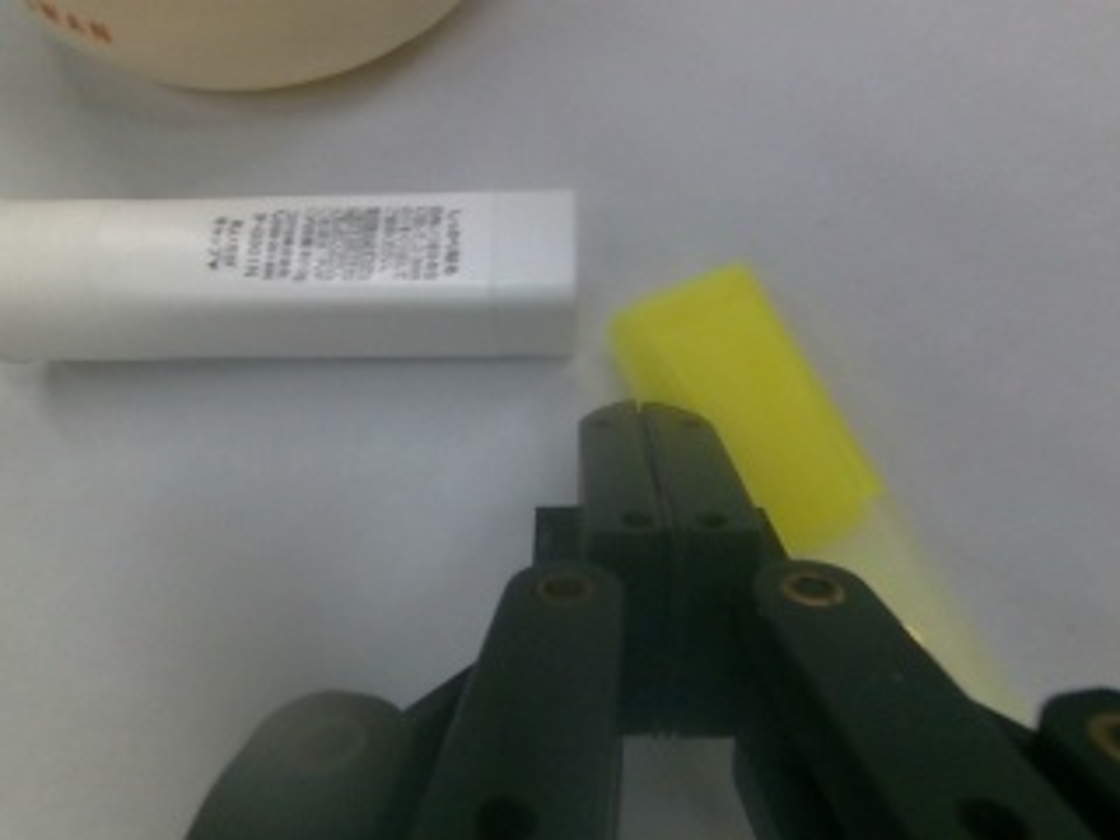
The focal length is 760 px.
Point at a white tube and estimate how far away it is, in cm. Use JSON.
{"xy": [365, 274], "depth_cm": 10.3}
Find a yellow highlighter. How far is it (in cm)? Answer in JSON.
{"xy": [712, 358], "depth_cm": 10.3}
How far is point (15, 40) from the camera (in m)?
0.148
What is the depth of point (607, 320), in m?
0.122
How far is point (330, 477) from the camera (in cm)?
11.5
